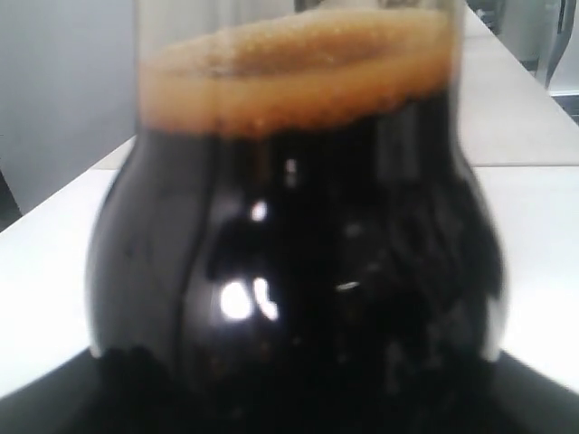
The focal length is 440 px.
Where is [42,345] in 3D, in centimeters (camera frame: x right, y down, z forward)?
(-19.9, 12.1, 36.6)

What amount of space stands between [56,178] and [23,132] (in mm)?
140

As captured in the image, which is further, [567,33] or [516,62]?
[567,33]

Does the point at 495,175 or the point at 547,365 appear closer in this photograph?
the point at 547,365

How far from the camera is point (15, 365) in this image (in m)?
0.354

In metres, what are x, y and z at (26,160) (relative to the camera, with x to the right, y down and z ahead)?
(-0.607, -0.085, 1.045)

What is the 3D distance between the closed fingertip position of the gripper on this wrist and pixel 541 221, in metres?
0.381

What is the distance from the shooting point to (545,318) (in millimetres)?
319

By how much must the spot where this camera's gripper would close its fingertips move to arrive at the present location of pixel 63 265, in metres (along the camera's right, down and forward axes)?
(-0.235, 0.039, 0.347)

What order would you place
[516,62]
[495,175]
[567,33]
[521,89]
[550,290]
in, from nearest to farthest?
[550,290] < [495,175] < [521,89] < [516,62] < [567,33]

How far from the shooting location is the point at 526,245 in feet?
1.288

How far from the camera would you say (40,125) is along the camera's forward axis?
1.069m

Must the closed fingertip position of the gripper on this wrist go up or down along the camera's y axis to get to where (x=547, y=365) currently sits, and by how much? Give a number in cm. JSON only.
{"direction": "down", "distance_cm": 7.5}

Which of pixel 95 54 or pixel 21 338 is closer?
pixel 21 338

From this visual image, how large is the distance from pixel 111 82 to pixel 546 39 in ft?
5.417

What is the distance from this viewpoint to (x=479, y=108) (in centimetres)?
70.3

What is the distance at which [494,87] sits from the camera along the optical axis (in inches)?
30.89

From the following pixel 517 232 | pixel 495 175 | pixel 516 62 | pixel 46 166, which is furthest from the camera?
pixel 46 166

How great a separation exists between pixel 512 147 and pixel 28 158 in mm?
1010

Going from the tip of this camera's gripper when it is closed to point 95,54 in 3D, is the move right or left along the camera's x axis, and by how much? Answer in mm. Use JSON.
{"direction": "left", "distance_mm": 510}

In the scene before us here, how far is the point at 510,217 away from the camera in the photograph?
0.432 meters

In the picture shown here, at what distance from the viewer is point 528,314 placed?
0.325 metres

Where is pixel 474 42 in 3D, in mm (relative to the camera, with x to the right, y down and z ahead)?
(461, -384, 1113)

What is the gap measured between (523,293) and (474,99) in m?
0.481

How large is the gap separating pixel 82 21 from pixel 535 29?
5.758 feet

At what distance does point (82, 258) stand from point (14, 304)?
2.96 inches

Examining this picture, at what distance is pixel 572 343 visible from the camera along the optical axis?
0.978 ft
